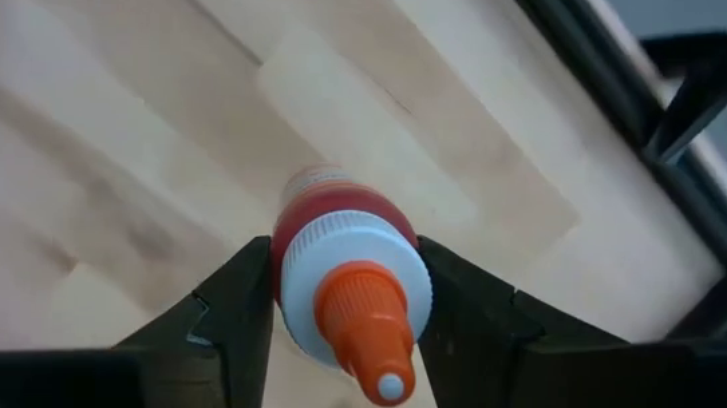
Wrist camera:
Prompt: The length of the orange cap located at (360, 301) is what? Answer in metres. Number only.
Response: 0.025

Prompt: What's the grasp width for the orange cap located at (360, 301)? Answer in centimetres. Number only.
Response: 1.3

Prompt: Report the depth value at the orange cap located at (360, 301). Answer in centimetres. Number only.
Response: 7.2

